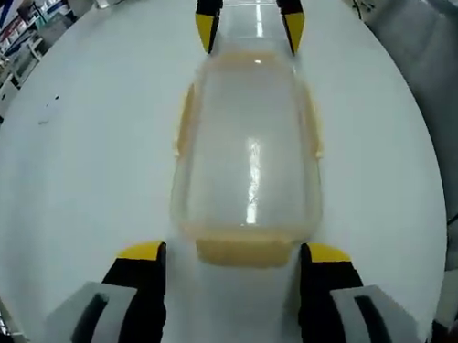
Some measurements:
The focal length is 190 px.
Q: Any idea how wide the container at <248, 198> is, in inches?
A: It's about 4.6in across.
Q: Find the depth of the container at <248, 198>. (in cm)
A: The camera is 14.1cm from the container at <248, 198>.
